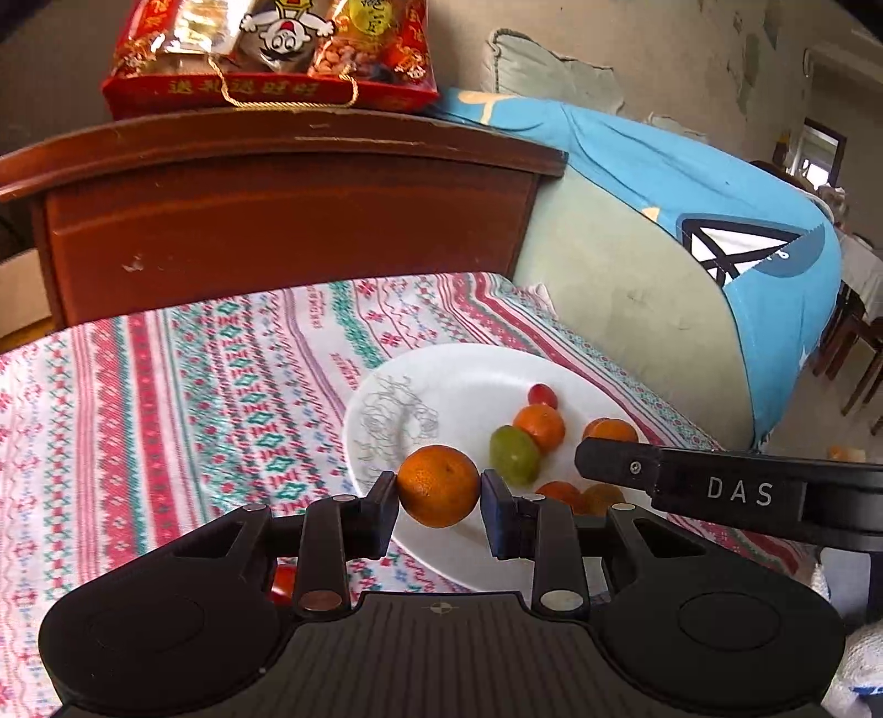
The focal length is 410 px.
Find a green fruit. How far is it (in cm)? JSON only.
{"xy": [514, 453], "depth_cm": 21.8}
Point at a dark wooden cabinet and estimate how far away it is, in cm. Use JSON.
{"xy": [287, 220], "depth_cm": 26.5}
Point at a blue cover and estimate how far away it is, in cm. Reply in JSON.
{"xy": [717, 232], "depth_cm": 27.5}
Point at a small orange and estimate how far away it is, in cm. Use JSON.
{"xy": [438, 486], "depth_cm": 13.5}
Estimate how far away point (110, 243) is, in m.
0.189
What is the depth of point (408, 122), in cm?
25.8
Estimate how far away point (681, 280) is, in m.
0.316
